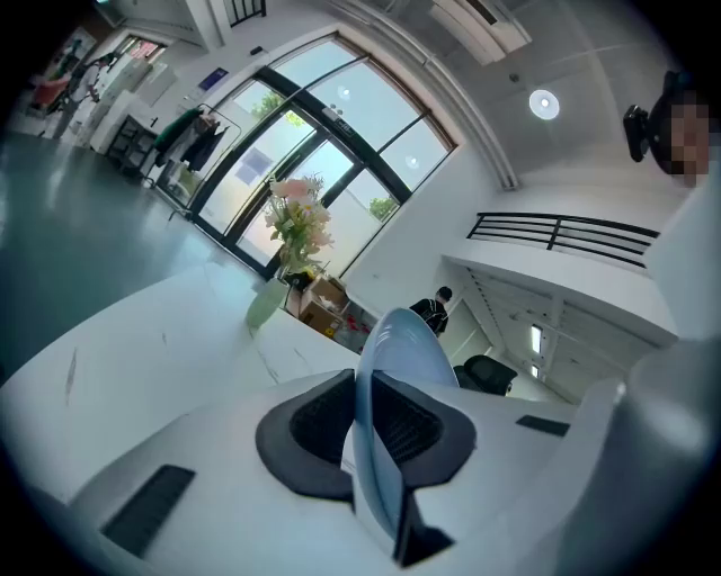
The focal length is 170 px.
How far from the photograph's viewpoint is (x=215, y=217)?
191.4 centimetres

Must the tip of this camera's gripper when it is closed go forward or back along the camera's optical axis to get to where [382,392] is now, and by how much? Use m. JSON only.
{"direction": "back", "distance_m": 0.022}

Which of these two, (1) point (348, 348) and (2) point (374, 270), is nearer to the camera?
(1) point (348, 348)

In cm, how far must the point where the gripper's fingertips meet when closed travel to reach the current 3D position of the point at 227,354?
27.5

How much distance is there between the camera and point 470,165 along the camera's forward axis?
8.638 feet

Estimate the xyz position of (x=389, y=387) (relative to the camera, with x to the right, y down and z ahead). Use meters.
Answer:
(0.015, 0.056, 0.085)

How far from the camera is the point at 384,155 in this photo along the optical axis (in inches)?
96.09

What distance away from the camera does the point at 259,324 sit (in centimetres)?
35.5

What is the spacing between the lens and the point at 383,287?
2.751 m

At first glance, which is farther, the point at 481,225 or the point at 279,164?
the point at 481,225

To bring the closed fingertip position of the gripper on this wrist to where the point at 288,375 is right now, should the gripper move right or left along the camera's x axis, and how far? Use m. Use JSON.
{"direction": "left", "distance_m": 0.156}

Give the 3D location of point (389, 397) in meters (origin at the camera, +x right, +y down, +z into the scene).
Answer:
(0.016, 0.062, 0.085)

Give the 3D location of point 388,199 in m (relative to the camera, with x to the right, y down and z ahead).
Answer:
(0.461, -1.510, 2.723)

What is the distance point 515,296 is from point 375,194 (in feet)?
10.160

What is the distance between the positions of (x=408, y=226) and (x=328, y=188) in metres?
1.393

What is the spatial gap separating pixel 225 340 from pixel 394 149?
11.237 feet

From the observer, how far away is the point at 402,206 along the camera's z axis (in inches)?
105.54

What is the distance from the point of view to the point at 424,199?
2.582m

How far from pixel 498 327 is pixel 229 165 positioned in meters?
6.901

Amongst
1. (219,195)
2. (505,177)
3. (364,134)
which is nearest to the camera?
(219,195)

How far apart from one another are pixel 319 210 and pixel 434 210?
2951 mm

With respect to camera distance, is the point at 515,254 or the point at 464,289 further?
the point at 464,289

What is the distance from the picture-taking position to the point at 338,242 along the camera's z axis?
104.78 inches

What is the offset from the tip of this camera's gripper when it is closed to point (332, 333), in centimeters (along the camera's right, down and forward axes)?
(-34.3, 49.8, 184.2)

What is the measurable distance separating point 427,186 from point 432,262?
134.1cm

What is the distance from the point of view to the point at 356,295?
104.21 inches

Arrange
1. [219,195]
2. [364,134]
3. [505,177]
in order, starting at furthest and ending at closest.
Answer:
[505,177] → [364,134] → [219,195]
